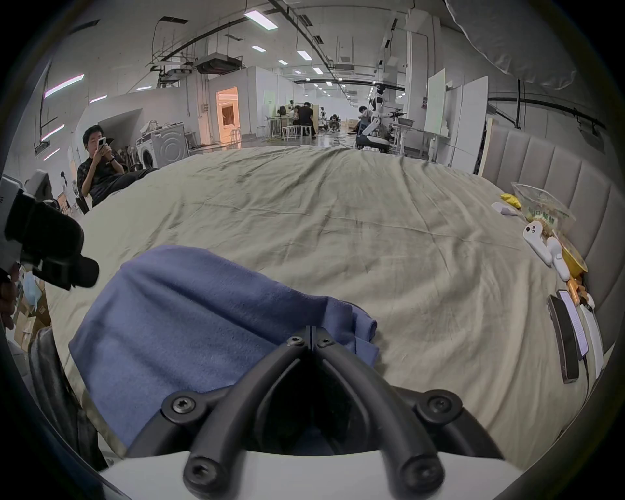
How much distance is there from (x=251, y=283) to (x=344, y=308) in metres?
0.08

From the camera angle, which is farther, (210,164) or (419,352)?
(210,164)

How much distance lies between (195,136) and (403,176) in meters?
7.99

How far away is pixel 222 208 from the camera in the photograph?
29.5 centimetres

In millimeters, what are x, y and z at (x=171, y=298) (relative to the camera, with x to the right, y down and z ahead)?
(-123, 42, 127)

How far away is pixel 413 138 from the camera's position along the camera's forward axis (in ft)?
12.71

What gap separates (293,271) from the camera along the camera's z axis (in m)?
0.19

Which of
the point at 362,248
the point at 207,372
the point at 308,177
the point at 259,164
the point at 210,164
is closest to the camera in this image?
the point at 207,372

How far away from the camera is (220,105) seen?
5.22 meters

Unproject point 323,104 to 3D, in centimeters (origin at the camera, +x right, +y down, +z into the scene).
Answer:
(39.5, -524.4, 529.1)

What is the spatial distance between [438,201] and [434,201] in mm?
17

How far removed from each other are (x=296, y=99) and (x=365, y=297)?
7.67m

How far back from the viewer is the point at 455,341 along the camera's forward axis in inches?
4.77

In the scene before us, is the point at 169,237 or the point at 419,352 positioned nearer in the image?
the point at 419,352

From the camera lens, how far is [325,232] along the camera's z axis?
0.795 feet

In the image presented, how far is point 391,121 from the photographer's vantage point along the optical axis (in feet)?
10.79

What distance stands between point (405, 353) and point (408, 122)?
13.986 ft

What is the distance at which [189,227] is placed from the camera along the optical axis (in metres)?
0.25

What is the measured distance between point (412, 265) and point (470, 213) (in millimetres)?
304

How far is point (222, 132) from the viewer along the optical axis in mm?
5784

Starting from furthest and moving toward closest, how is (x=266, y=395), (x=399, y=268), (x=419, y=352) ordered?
(x=399, y=268) → (x=419, y=352) → (x=266, y=395)

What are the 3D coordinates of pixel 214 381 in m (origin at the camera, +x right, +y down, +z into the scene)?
(-0.068, 0.091, 0.094)

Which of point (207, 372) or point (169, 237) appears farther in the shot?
point (169, 237)
